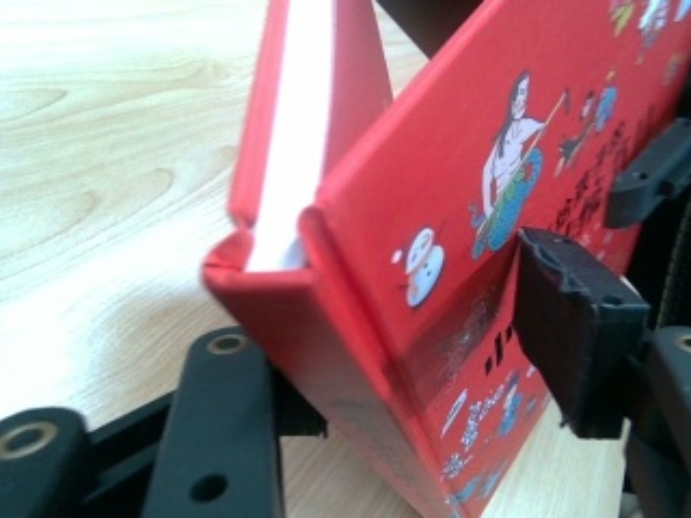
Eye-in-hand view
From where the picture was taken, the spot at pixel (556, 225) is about 13 cm away.
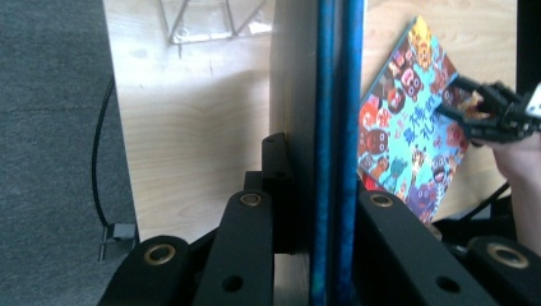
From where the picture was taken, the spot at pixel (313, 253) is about 6 cm away.
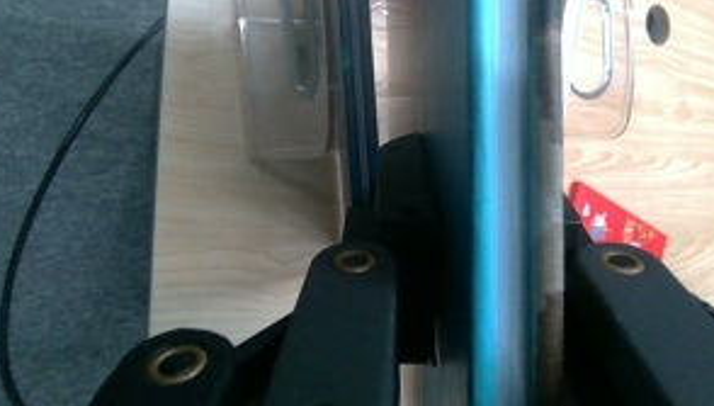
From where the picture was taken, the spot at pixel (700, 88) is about 65 cm away.
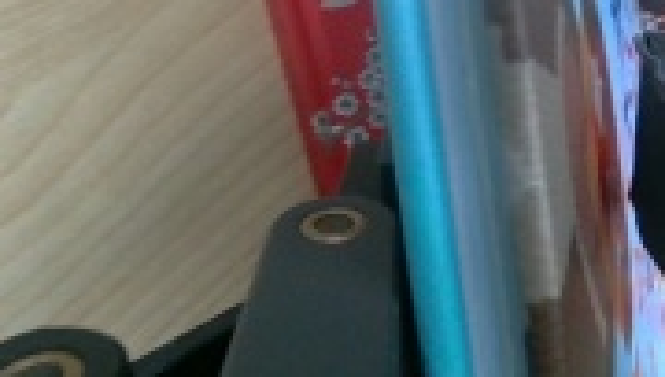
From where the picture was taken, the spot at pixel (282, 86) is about 23 cm away.
